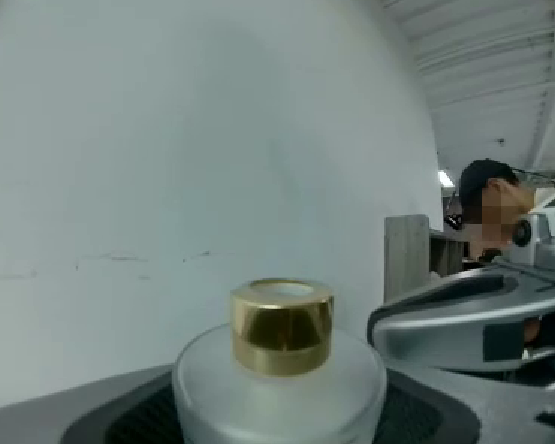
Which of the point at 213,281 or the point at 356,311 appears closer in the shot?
the point at 213,281

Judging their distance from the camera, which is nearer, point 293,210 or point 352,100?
point 293,210

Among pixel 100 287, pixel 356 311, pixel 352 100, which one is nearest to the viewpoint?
pixel 100 287

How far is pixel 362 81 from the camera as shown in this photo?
2.362 ft

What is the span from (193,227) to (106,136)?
0.161 metres

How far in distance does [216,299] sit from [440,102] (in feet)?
10.613

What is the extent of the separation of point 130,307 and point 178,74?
0.335 m

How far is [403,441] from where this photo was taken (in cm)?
5.9

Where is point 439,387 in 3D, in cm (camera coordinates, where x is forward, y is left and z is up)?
(5.9, -6.1, -5.9)

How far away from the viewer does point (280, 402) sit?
0.064m

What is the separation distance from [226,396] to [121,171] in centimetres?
27.7

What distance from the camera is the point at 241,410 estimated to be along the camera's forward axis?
2.42 inches

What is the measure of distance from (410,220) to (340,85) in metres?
0.441

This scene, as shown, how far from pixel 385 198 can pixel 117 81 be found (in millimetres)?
729

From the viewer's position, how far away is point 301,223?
434 millimetres

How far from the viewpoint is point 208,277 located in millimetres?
299

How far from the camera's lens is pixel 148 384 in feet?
0.229

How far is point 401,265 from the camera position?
0.623 m

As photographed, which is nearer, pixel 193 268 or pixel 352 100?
pixel 193 268

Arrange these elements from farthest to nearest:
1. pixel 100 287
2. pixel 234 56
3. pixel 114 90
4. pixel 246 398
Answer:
pixel 234 56
pixel 114 90
pixel 100 287
pixel 246 398

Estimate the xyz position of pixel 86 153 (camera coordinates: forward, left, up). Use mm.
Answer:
(219, 222, 88)

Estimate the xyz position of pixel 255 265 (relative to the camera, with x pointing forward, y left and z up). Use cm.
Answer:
(35.3, 3.6, -6.9)

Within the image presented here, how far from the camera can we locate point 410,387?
0.209 feet
